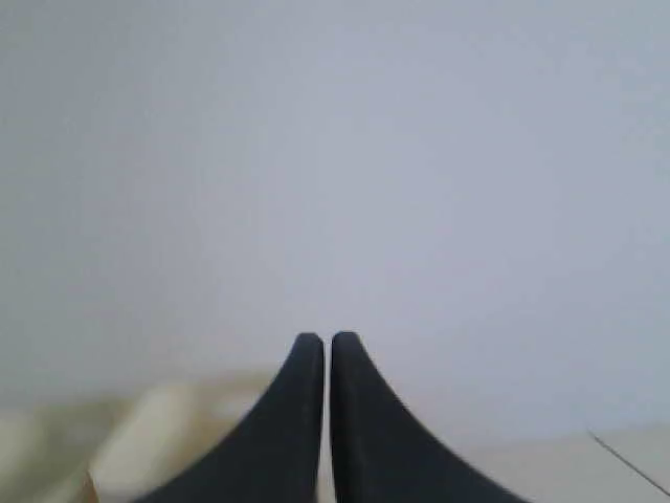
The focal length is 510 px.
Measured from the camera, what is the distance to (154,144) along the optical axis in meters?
0.581

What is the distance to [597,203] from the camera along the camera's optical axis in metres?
0.609

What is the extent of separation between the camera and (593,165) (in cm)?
59.9

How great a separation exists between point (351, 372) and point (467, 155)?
530 mm

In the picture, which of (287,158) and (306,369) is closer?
(306,369)

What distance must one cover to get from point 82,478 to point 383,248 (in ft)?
1.234

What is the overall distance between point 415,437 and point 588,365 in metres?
0.667

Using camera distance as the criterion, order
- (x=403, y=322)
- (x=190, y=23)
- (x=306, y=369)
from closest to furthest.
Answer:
(x=306, y=369)
(x=190, y=23)
(x=403, y=322)

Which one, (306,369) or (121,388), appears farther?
(121,388)

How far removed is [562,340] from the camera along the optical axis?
64.4 centimetres

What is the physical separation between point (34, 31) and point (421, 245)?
1.589 ft

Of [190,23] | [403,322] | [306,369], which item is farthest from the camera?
[403,322]

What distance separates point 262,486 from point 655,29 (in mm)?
671

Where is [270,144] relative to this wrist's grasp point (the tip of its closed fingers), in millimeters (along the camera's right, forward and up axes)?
(-70, 464, 129)

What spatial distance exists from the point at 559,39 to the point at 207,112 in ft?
1.293

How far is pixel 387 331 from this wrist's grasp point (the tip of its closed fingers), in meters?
0.529

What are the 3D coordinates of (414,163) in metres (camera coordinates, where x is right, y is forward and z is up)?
(0.093, 0.594, 0.075)

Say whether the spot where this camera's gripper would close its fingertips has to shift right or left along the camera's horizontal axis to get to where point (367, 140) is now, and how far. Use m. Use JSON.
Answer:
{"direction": "right", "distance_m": 0.040}

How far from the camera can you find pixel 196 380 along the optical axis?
64.1cm

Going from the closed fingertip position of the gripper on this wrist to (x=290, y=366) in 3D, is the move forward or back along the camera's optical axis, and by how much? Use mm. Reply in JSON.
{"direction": "back", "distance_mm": 24}

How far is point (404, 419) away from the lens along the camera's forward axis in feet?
0.268

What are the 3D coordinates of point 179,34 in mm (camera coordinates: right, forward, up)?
(-164, 557, 209)

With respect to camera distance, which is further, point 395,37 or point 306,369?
point 395,37

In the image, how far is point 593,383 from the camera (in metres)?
0.656

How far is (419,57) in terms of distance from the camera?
569mm

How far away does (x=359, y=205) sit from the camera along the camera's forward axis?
1.978 ft

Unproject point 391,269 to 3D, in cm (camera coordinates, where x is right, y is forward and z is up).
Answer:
(7.0, 62.0, -4.9)
